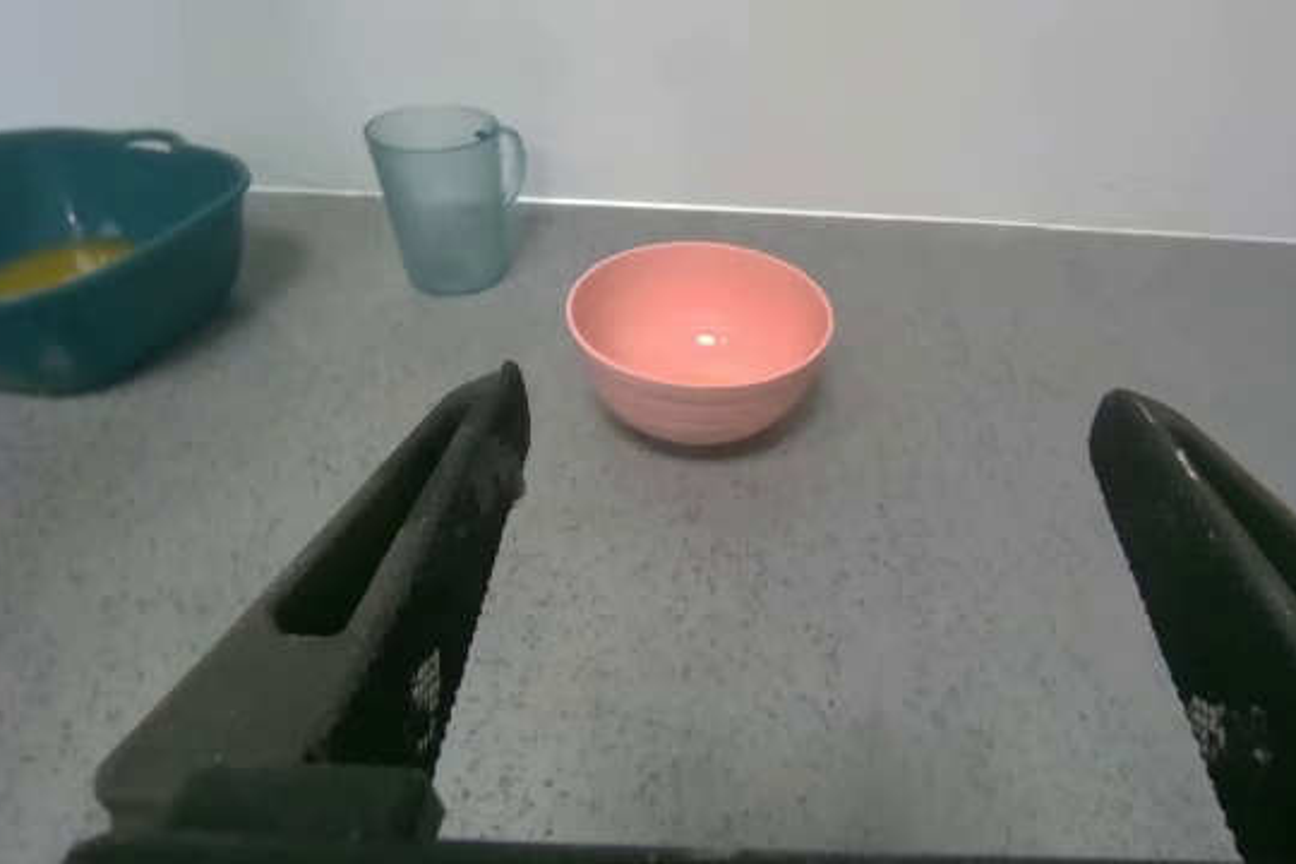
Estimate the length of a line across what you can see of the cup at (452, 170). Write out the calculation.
True size ≈ 13.1 cm
Endpoints: (433, 107), (488, 286)
Size in the image = √((488 - 433)² + (286 - 107)²) = 187 px
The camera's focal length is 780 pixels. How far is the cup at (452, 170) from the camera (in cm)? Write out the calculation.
Distance from the camera = focal length × true size / size in the image = 780 × 13.1 / 187 = 54.6 cm
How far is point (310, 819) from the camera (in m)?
0.060
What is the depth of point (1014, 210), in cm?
70.9
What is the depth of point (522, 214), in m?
0.668
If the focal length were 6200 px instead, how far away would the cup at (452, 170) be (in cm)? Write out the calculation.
Distance from the camera = focal length × true size / size in the image = 6200 × 13.1 / 187 = 434.3 cm
